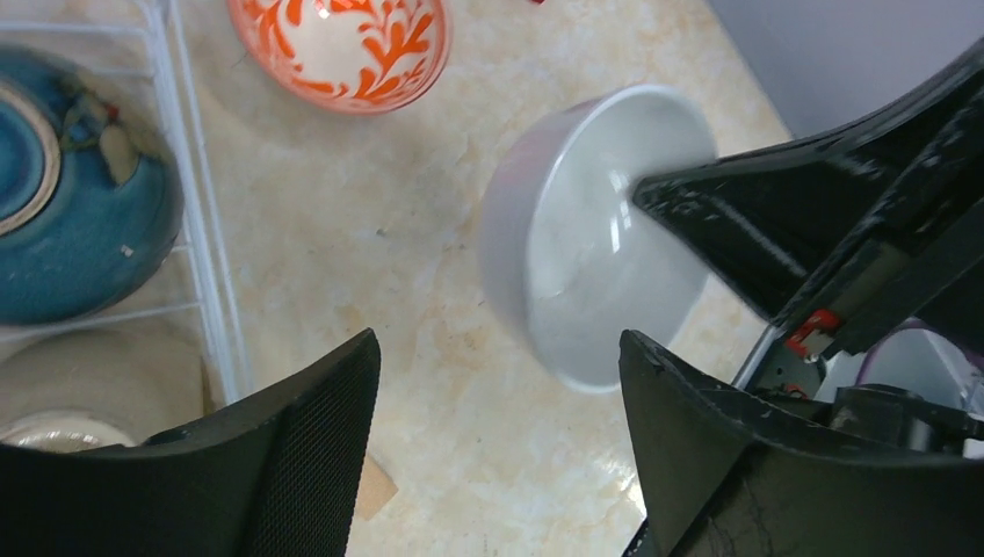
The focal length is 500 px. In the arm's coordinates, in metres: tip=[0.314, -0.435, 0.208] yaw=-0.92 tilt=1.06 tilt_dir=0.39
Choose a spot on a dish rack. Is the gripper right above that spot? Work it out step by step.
Dish rack: at (117, 35)
Where the gripper would land: (376, 343)
Gap right in the image ≈ -0.147 m
Gap up in the image ≈ 0.163 m
Image right, in the arm's axes = (cos(yaw), sin(yaw)) = (cos(-0.92), sin(-0.92)) = (0.606, -0.796)
Image up, in the arm's axes = (-sin(yaw), cos(yaw)) = (0.796, 0.606)
Move = gap right × image right + gap up × image up = -0.147 × (0.606, -0.796) + 0.163 × (0.796, 0.606) = (0.041, 0.216) m
Target = tip + move = (0.314, -0.435) + (0.041, 0.216) = (0.355, -0.219) m
Distance to move = √(0.041² + 0.216²) = 0.220 m
Lined up (within 0.02 m)? 0.220 ≥ 0.02, so no
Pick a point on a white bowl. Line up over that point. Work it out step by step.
White bowl: at (592, 275)
Where the gripper would land: (376, 343)
Gap right in the image ≈ 0.067 m
Gap up in the image ≈ 0.031 m
Image right, in the arm's axes = (cos(yaw), sin(yaw)) = (cos(-0.92), sin(-0.92)) = (0.606, -0.796)
Image up, in the arm's axes = (-sin(yaw), cos(yaw)) = (0.796, 0.606)
Move = gap right × image right + gap up × image up = 0.067 × (0.606, -0.796) + 0.031 × (0.796, 0.606) = (0.065, -0.035) m
Target = tip + move = (0.314, -0.435) + (0.065, -0.035) = (0.379, -0.470) m
Distance to move = √(0.065² + (-0.035)²) = 0.074 m
Already lined up (within 0.02 m)? 0.074 ≥ 0.02, so no
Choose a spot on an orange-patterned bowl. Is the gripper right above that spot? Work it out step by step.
Orange-patterned bowl: at (353, 52)
Where the gripper would land: (376, 343)
Gap right in the image ≈ -0.026 m
Gap up in the image ≈ 0.177 m
Image right, in the arm's axes = (cos(yaw), sin(yaw)) = (cos(-0.92), sin(-0.92)) = (0.606, -0.796)
Image up, in the arm's axes = (-sin(yaw), cos(yaw)) = (0.796, 0.606)
Move = gap right × image right + gap up × image up = -0.026 × (0.606, -0.796) + 0.177 × (0.796, 0.606) = (0.125, 0.128) m
Target = tip + move = (0.314, -0.435) + (0.125, 0.128) = (0.439, -0.307) m
Distance to move = √(0.125² + 0.128²) = 0.179 m
Lined up (within 0.02 m)? 0.179 ≥ 0.02, so no
